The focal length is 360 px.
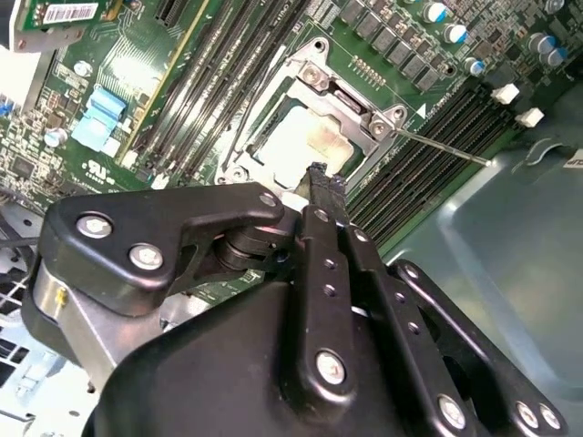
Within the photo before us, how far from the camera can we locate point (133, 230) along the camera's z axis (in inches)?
2.98

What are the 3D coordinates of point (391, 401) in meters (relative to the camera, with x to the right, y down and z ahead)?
(0.020, 0.037, 0.072)

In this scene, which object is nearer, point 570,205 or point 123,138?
point 570,205

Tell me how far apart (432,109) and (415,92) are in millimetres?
14

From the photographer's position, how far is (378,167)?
21.3 cm

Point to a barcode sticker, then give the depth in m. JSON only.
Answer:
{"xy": [68, 14], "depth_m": 0.133}

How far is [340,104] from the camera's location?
7.43 inches

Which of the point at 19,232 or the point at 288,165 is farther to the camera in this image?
the point at 19,232

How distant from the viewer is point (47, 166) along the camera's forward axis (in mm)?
218

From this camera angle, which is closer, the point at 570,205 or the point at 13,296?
the point at 570,205

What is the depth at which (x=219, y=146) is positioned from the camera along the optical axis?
20.8 cm

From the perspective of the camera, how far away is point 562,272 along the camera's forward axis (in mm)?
147

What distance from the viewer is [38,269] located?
75 mm

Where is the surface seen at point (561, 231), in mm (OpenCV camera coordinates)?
(119, 7, 157)

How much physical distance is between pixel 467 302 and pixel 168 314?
0.737 feet

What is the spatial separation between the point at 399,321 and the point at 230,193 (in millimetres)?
58

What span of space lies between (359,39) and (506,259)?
129 millimetres

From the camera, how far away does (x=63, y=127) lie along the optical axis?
0.205 m
